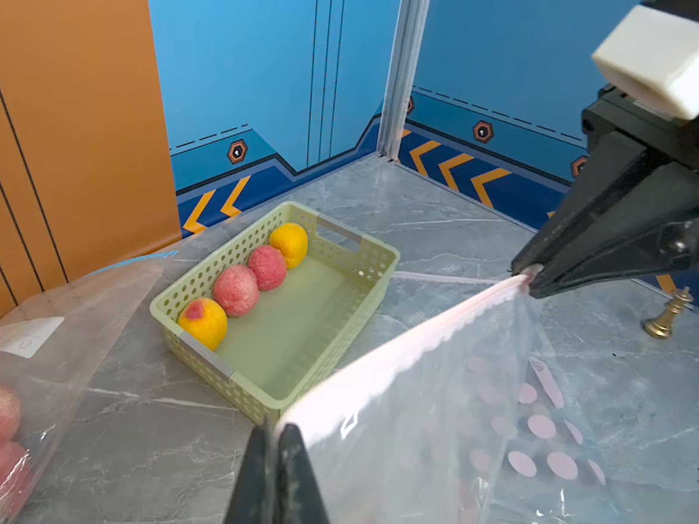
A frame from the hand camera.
Depth estimate for the spot at (249, 267), please. Roughly is fine.
~60 centimetres
Say which is nearer to the lens: the spot at (100, 456) or the spot at (372, 188).
The spot at (100, 456)
Give the depth of the spot at (676, 151) relative to the camera. Roughly is fine.
~21 centimetres
Please give distance of the spot at (229, 455) from the spot at (372, 188). Roughly is fine.
~59 centimetres
Of the two, the spot at (664, 242) and the spot at (229, 455), which one is farther back?
The spot at (229, 455)
Tell me the distance from the viewpoint to the spot at (384, 298). Roughly is fine.
~65 centimetres
How distant is the spot at (676, 151) from the spot at (384, 298)? Roughly is fine.
~46 centimetres
